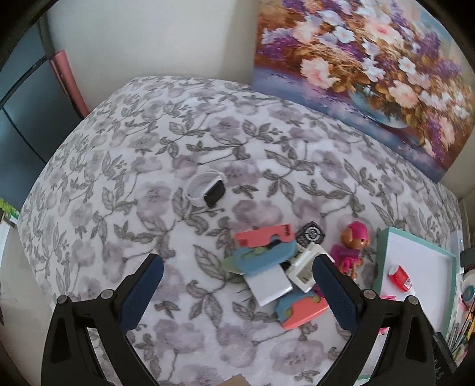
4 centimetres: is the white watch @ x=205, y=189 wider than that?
Yes.
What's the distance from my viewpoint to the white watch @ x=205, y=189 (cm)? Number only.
23.4
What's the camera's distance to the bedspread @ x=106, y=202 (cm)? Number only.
26.0
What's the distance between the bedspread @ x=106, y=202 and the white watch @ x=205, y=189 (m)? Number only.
0.190
